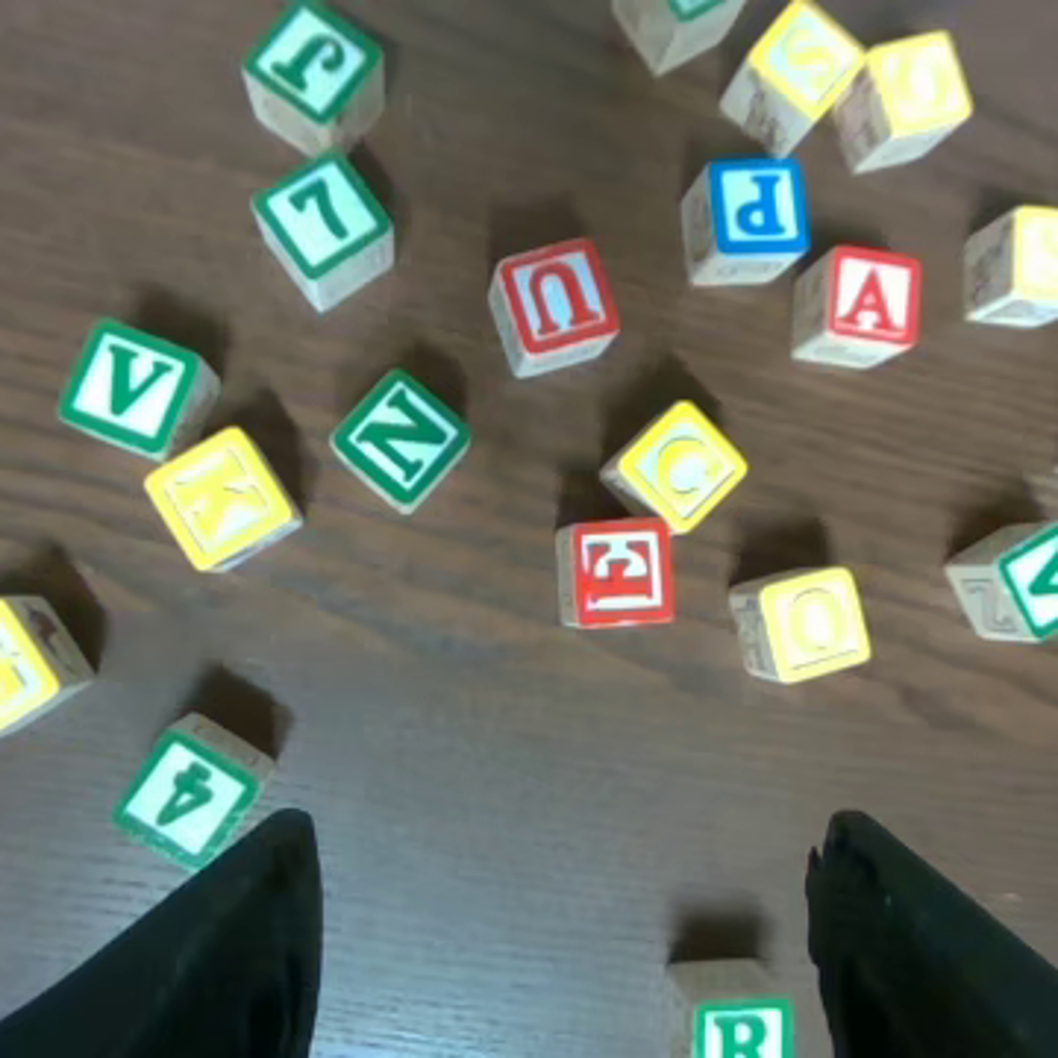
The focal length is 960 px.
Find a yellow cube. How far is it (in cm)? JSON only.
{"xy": [797, 606], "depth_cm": 28.6}
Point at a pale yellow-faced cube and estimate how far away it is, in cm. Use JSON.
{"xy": [1033, 254], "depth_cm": 30.7}
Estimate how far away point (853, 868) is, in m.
0.082
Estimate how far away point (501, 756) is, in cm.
29.9
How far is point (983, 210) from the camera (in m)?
0.339
